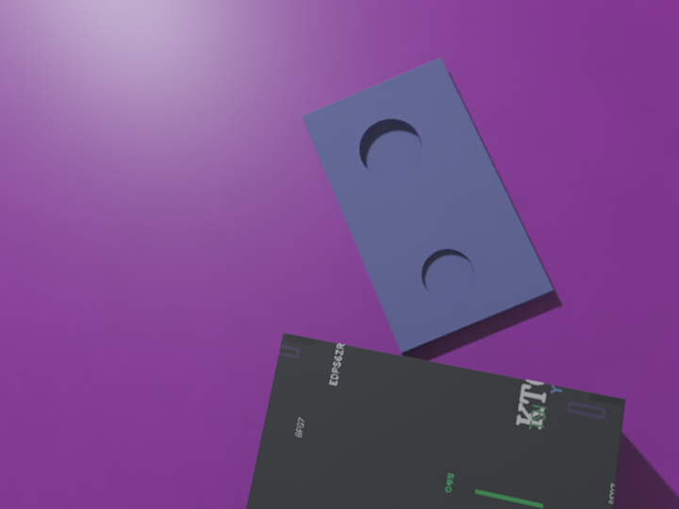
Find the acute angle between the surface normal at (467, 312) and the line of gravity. 0 degrees.
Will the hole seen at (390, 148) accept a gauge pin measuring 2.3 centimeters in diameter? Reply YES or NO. YES.
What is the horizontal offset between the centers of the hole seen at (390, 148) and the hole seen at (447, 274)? 10.0 centimeters.
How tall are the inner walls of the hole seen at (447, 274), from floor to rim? 0.4 centimeters.
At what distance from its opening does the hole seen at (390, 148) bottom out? 0.8 centimeters.
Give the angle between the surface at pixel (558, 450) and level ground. 0 degrees.
